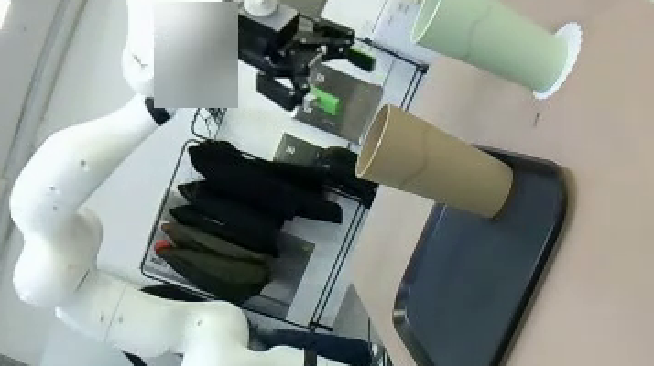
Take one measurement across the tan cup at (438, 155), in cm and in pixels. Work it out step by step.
True span ≈ 6.9 cm
Opposite edges: (426, 196), (446, 134)
Apparent span = sqrt((446 - 426)^2 + (196 - 134)^2) = 65 px
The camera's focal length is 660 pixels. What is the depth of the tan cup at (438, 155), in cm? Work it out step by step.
Distance = focal length * true span / apparent span = 660 * 6.9 / 65 = 70.1 cm
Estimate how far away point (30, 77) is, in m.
3.788
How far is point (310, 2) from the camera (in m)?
4.240
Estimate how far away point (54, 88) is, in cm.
421.8
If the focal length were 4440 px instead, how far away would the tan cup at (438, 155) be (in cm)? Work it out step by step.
Distance = focal length * true span / apparent span = 4440 * 6.9 / 65 = 471.3 cm
